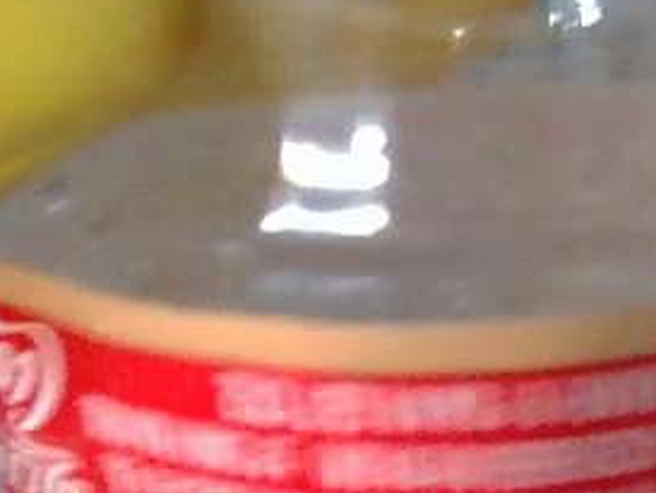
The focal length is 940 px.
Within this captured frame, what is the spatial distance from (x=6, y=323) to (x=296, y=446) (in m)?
0.019

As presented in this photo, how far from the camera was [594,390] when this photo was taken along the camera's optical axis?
0.048 meters

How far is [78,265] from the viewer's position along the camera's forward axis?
56 millimetres

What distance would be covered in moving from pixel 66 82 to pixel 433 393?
0.023 m

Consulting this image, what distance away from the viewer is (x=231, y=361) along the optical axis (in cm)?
5.1

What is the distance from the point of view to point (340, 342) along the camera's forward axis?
5.0cm

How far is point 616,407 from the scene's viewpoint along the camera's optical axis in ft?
0.160

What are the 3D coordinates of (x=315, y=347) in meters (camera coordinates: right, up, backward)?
(-0.001, -0.005, -0.050)

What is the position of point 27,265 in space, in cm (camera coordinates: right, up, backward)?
(-1.7, -0.1, -5.6)

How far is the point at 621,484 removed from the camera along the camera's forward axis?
4.9 centimetres

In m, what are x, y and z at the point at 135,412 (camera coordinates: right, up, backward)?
(-0.011, -0.009, -0.054)

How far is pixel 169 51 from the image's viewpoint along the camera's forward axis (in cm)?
4.5

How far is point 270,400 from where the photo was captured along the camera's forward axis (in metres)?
0.051

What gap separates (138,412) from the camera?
0.054 metres

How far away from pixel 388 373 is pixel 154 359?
1.3cm
